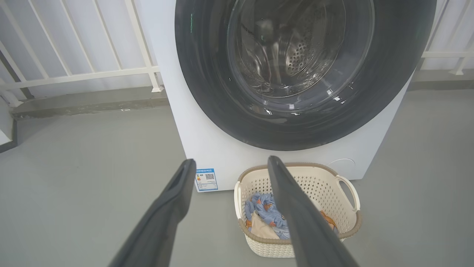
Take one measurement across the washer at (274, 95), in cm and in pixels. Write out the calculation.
True span ≈ 56.6 cm
Endpoints: (167, 95), (403, 95)
Span in the image = 403 - 167 = 236 px
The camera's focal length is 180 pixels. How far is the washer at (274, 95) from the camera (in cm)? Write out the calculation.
Depth = focal length × true span / span in the image = 180 × 56.6 / 236 = 43.2 cm
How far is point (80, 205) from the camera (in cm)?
62.4
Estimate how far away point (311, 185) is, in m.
0.56
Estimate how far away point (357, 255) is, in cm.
44.6
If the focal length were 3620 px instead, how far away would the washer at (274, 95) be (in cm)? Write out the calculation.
Depth = focal length × true span / span in the image = 3620 × 56.6 / 236 = 868.2 cm
